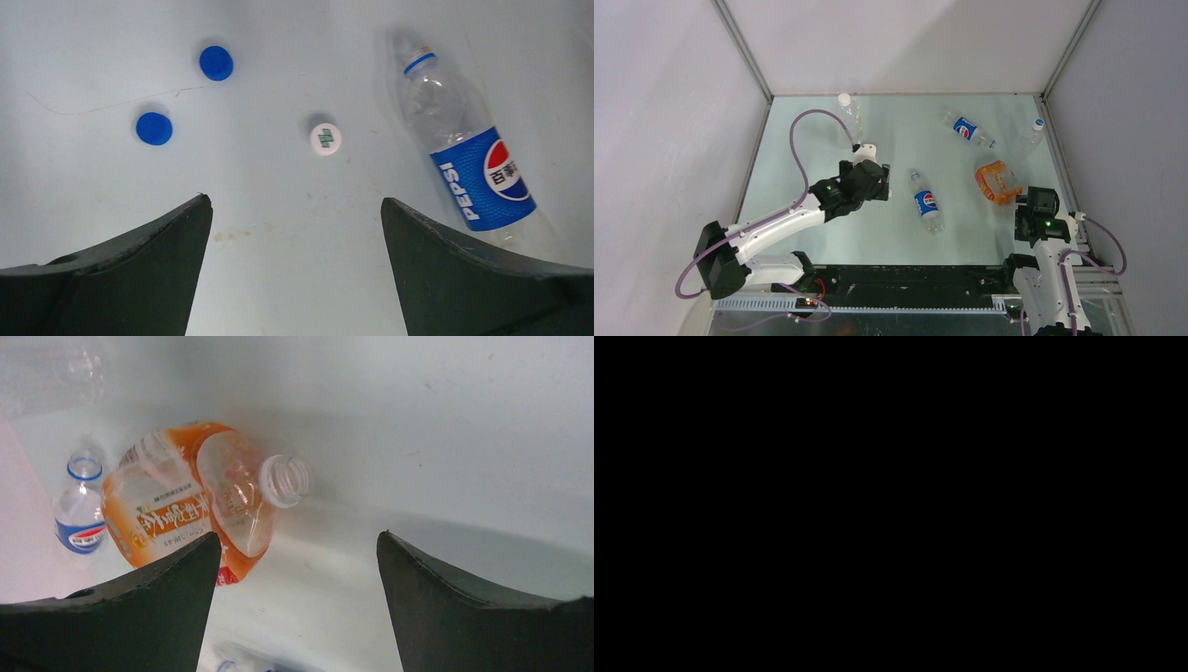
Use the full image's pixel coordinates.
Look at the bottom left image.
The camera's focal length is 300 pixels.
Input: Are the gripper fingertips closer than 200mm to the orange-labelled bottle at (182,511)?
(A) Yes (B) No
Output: (A) Yes
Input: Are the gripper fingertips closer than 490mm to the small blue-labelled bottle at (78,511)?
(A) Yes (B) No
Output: (A) Yes
